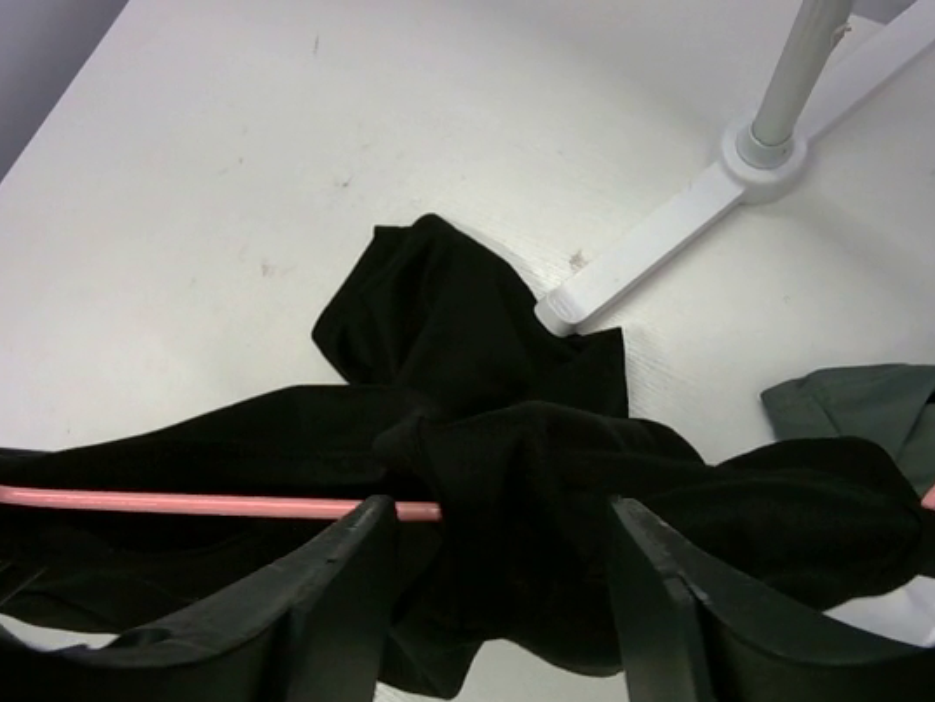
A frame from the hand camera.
Which way is the dark garment @ [448, 392] from the gripper, left or right? Return JSON. -> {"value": "left"}
Approach-axis distance from fingertips to the grey-green garment @ [925, 413], please. I need it in centimeters. Roughly is fine. Return JSON. -> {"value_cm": 18}
Relative to the TCP, is the grey-green garment @ [925, 413] off to the right? Return JSON. -> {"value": true}
How deep is the dark garment @ [448, 392] relative to the fingertips, in the gripper's pointing direction? I need it in centimeters. Roughly is fine. Return JSON. -> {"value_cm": 22}
